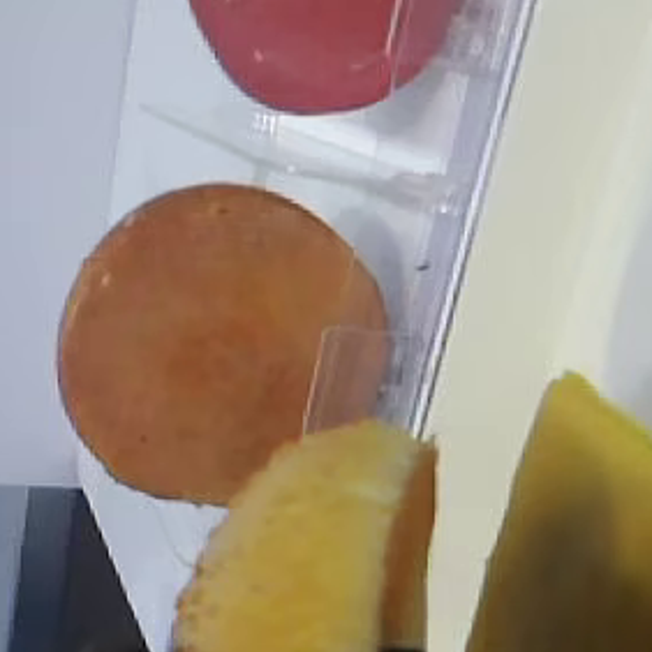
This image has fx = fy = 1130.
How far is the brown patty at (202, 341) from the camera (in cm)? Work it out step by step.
True size ≈ 9.3 cm
Edges: (71, 422), (352, 251)
Size in pixels = √((352 − 71)² + (422 − 251)²) = 329 px
Distance = focal length × true size ÷ size in pixels = 1130 × 9.3 ÷ 329 = 31.9 cm
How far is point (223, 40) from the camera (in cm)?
30.1
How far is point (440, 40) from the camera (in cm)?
31.1
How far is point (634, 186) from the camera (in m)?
0.242
